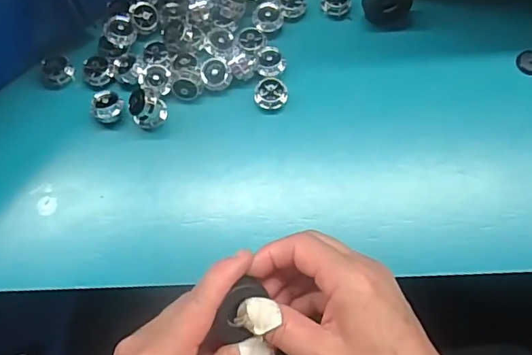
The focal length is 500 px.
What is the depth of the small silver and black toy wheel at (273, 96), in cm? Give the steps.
Edge pixels: (253, 96), (288, 96)
Actual size ≈ 2.7 cm
Apparent size = 288 - 253 = 35 px
Distance = focal length × actual size / apparent size = 500 × 2.7 / 35 = 38.6 cm
